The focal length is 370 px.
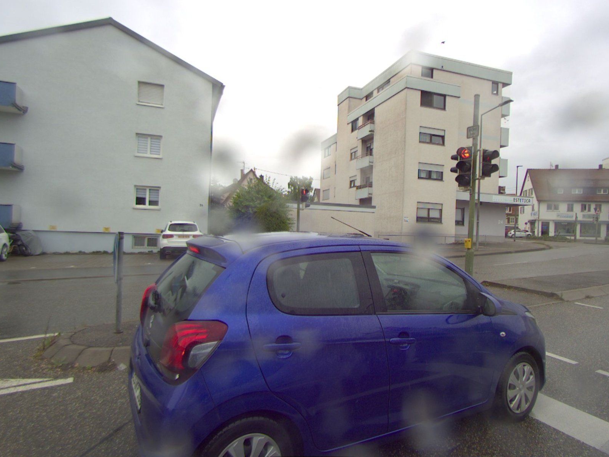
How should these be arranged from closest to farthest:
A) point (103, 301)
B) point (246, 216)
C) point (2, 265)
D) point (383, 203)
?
point (2, 265)
point (246, 216)
point (103, 301)
point (383, 203)

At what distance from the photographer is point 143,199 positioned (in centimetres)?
1998

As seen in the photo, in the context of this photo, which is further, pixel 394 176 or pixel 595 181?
pixel 595 181

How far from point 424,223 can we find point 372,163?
741cm

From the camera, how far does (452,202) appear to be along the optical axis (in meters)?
30.7

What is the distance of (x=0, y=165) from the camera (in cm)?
1743

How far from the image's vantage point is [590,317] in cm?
630

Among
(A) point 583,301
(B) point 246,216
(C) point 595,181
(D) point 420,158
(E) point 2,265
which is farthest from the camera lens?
(C) point 595,181

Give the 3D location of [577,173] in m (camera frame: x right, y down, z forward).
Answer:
(51.11, -9.97, 69.18)

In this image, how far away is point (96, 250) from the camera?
19.0 metres

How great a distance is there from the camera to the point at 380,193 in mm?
32101

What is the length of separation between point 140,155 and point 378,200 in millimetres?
19691

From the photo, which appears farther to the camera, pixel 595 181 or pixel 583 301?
pixel 595 181

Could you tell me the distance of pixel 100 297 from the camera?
1917cm

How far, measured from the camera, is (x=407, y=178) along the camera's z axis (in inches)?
1154

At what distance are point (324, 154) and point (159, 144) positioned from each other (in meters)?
32.4

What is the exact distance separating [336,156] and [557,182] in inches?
1957

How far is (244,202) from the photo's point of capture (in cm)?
1771

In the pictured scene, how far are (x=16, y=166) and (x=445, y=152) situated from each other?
92.5 ft

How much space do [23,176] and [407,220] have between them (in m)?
24.3

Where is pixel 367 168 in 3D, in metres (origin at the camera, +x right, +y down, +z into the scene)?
(5.98, -5.51, 35.67)

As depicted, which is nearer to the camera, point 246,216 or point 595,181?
point 246,216

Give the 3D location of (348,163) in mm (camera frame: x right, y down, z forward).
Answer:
(4520, -6430, 38584)
